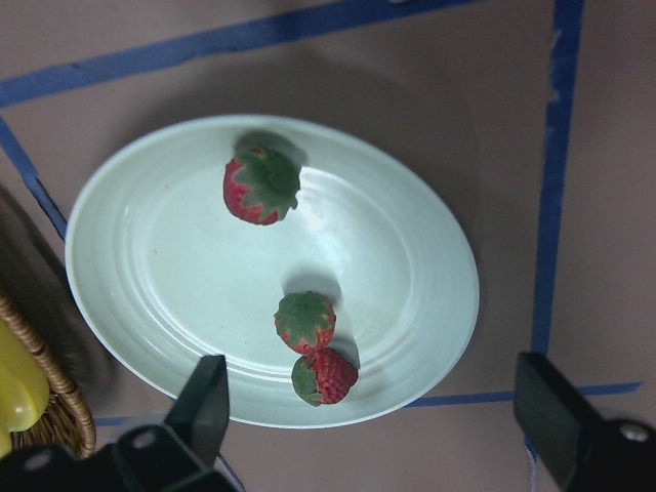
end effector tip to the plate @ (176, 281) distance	5.3 inches
